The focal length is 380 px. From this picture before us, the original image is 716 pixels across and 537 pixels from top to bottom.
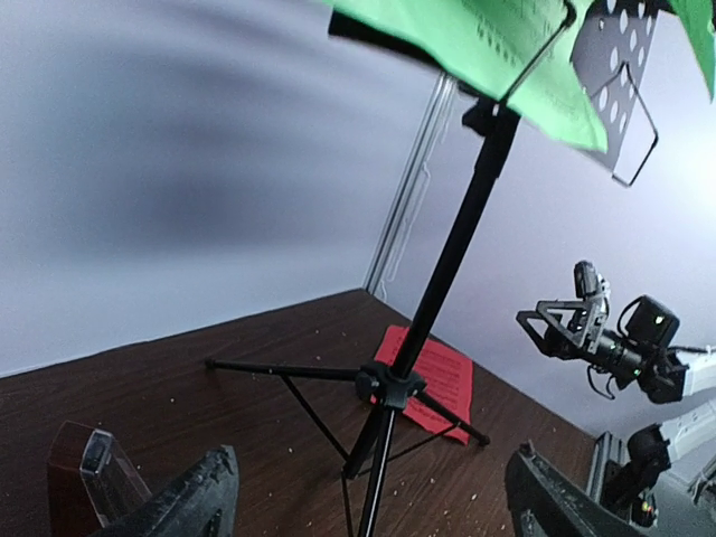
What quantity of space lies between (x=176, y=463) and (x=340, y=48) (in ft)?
2.241

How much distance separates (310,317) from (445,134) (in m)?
0.543

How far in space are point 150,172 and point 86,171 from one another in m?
0.092

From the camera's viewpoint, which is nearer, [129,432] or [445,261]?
[445,261]

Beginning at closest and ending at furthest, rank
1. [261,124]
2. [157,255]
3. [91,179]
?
[91,179] < [157,255] < [261,124]

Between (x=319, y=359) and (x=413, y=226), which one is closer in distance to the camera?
(x=319, y=359)

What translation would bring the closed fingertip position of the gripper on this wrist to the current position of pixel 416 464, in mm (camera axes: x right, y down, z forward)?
(70, 218, 410)

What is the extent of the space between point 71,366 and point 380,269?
30.30 inches

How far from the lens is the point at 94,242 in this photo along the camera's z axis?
412 millimetres

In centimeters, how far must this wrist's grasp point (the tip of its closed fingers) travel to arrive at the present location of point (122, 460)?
21.3

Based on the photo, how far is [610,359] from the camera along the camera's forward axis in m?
0.453

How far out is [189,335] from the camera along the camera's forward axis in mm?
594

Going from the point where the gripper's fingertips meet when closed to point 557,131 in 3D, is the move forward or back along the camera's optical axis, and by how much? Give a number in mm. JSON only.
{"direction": "forward", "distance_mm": 82}

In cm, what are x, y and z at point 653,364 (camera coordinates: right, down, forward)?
(41.3, 12.2, 42.8)

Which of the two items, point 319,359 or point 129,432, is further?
point 319,359

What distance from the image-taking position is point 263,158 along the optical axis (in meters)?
0.580

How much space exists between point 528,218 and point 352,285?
47.1cm

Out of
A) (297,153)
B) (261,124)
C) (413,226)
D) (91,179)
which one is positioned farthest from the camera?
(413,226)

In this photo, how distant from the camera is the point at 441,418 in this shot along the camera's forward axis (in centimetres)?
61.5

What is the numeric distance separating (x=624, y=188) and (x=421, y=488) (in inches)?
27.01

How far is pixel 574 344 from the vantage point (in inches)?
17.29

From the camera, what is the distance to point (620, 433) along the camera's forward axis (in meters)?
0.692

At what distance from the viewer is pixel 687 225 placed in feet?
1.870

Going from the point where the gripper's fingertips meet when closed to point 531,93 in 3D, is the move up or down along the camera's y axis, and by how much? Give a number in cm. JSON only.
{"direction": "up", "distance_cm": 14.6}

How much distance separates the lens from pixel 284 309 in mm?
779

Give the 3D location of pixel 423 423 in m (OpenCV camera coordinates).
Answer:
(0.091, 0.239, 0.592)

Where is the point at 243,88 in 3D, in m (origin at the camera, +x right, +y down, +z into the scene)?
(-0.184, -0.280, 0.484)
